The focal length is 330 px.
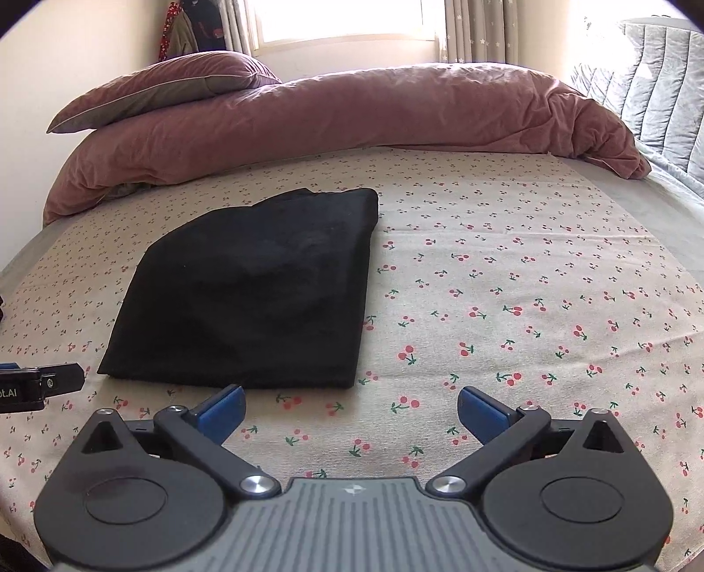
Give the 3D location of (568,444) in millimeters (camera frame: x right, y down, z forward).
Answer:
(51, 32, 62)

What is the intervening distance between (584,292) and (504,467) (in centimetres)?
29.7

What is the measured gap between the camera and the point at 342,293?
0.265m

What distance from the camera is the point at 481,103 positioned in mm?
589

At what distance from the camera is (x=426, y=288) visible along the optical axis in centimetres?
29.8

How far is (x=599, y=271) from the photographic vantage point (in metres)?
0.297

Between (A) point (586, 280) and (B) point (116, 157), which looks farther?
(B) point (116, 157)

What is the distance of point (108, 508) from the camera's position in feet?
0.122

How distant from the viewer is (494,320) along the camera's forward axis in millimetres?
261

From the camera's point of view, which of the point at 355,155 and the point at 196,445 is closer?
the point at 196,445

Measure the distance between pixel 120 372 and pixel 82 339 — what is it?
0.414 feet

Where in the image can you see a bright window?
(339, 19)

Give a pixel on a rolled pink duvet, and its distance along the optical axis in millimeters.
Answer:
(343, 115), 582 millimeters

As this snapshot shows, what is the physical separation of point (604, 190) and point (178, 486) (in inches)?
29.16

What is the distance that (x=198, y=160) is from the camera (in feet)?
1.939

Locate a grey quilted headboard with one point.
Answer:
[660,74]

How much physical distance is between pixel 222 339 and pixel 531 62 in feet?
9.015

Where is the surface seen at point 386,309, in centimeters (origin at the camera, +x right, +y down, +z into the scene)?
(2.5, 0.0, 28.1)

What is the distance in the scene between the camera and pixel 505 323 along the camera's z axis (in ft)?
0.841

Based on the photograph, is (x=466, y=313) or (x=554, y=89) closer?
(x=466, y=313)
